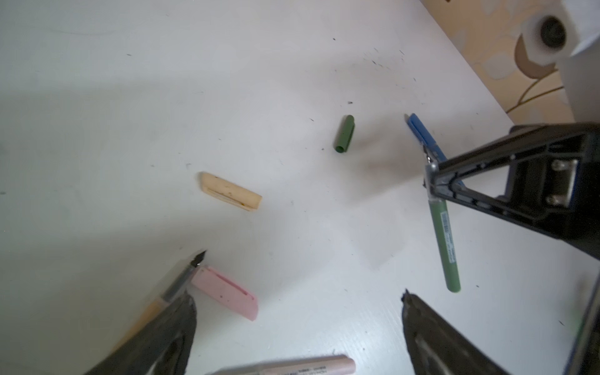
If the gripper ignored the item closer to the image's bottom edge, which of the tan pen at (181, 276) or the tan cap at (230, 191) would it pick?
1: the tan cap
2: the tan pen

1: the tan cap

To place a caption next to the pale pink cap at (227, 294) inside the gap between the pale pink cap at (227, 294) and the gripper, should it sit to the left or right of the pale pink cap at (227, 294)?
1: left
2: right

2: right

